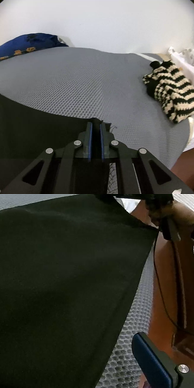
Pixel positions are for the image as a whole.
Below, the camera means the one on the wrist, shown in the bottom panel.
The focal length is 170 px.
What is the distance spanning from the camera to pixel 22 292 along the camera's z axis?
0.124 metres

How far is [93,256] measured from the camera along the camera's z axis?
0.196 m

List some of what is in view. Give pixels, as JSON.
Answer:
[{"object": "black cable", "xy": [163, 301]}]

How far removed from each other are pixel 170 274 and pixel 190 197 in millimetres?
2352

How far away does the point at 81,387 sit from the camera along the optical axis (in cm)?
10.2

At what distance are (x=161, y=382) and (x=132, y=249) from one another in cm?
21.3

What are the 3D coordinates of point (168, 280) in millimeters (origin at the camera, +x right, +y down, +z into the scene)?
(668, -89, 1435)

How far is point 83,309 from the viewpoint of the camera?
0.143m

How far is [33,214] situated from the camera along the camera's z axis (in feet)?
0.639

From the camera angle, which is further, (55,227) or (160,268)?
(160,268)

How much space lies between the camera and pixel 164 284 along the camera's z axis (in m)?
1.367

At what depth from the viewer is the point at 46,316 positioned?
0.122 meters

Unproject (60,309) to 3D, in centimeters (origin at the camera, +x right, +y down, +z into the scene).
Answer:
(-2.9, 1.5, 13.2)

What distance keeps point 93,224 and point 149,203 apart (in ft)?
0.539

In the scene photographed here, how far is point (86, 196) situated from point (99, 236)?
0.161m

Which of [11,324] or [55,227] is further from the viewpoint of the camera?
[55,227]

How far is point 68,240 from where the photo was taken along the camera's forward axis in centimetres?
19.5

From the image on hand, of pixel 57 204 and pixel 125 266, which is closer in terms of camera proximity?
pixel 125 266
